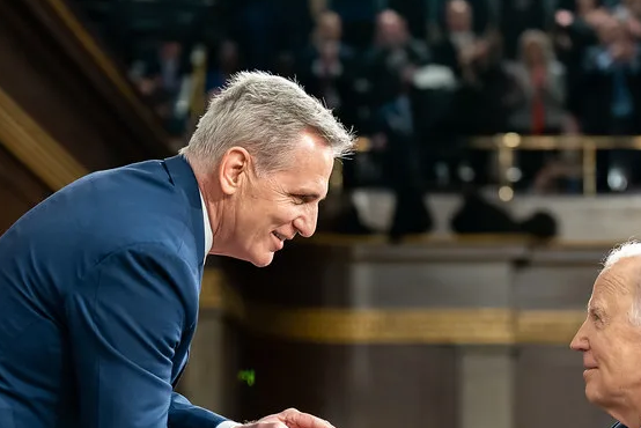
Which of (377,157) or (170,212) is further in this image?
(377,157)

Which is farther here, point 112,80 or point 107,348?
point 112,80

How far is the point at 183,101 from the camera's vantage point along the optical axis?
26.2m

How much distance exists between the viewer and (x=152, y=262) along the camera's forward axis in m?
5.74

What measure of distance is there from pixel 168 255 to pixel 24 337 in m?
0.28

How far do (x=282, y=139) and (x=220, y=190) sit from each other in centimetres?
15

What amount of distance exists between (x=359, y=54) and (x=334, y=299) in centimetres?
201

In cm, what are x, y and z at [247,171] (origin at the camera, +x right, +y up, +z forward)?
(-13, 8, 627)

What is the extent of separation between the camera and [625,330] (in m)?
6.32

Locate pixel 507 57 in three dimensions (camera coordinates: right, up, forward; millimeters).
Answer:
(1589, 1333, 29392)

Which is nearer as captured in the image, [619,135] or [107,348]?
[107,348]

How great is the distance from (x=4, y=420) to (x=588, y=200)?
20186mm

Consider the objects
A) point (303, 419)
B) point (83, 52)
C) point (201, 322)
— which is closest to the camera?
point (303, 419)

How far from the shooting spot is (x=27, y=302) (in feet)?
19.0

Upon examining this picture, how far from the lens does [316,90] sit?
85.3ft

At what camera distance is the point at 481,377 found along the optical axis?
2585cm

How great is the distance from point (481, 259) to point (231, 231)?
19536mm

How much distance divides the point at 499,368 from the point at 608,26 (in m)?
3.08

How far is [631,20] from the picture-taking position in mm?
27546

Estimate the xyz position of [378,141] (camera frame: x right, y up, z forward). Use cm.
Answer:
(44, 55, 2610)

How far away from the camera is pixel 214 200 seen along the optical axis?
6.31m

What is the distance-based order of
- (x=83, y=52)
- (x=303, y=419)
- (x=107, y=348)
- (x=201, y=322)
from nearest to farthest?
(x=107, y=348), (x=303, y=419), (x=83, y=52), (x=201, y=322)

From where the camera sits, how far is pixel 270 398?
85.2 ft
